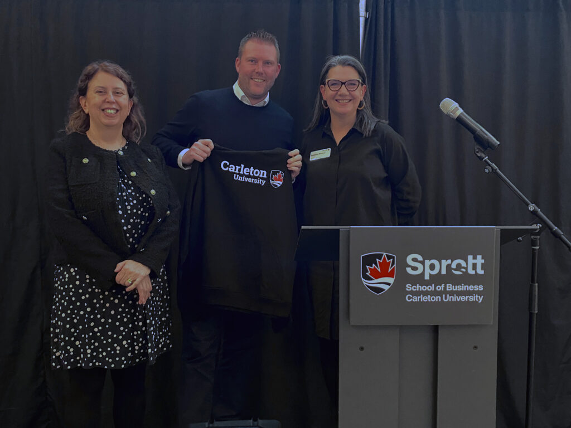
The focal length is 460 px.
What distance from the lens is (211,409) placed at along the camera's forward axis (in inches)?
87.3

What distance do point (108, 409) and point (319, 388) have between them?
1.17 metres

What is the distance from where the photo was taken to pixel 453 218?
259 centimetres

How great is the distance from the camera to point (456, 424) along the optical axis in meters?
1.39

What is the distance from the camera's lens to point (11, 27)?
2.44 meters

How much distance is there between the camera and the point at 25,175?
8.18 ft

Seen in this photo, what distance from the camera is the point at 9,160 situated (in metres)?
2.48

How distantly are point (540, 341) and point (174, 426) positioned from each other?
2.11m

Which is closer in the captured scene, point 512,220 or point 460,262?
point 460,262

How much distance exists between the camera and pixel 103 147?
186cm

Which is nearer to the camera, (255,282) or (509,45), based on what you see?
(255,282)

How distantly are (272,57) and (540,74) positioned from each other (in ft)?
5.07

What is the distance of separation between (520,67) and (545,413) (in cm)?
196

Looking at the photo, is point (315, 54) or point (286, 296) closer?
point (286, 296)

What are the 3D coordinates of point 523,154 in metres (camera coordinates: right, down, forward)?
(1.34, -0.34, 2.60)

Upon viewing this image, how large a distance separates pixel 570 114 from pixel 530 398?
5.18 ft

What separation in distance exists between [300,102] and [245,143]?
540 mm

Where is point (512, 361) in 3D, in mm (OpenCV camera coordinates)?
(1278, 831, 2604)

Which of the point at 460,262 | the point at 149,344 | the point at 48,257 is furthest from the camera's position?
the point at 48,257

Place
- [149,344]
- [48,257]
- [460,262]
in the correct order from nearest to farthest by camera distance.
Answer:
[460,262]
[149,344]
[48,257]

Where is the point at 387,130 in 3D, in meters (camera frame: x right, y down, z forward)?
(0.47, -0.39, 2.13)

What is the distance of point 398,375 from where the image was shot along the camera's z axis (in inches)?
54.8

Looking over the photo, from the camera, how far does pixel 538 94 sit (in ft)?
8.52
